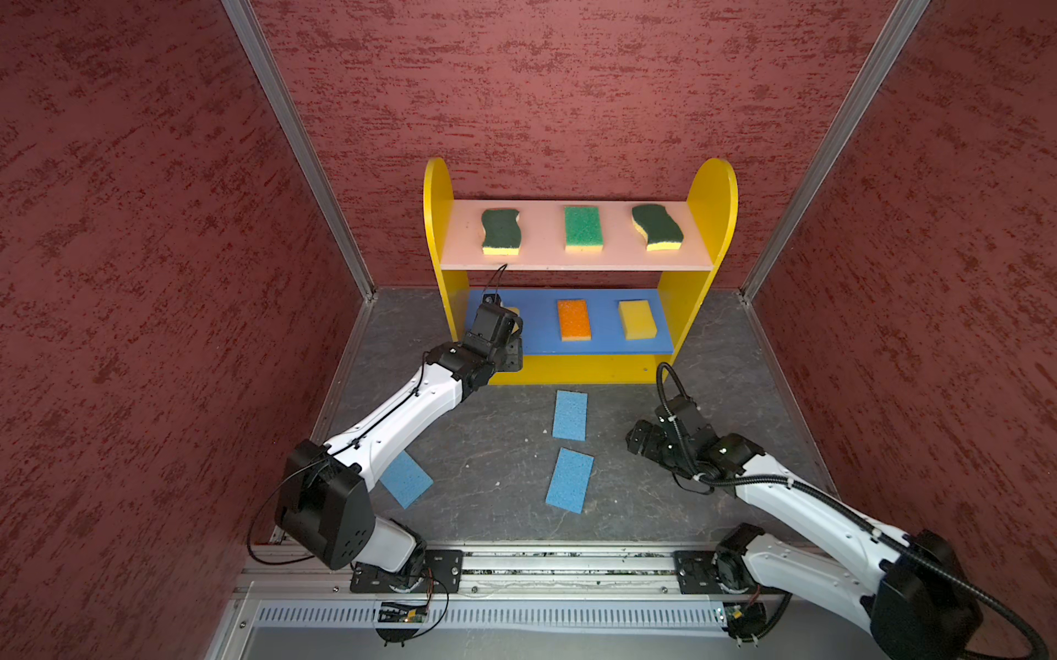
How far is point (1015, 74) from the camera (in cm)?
56.6
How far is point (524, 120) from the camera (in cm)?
86.3
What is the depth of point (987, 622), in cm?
59.9
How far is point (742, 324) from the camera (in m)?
1.159
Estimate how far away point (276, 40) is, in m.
0.768
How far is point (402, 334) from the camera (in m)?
1.135
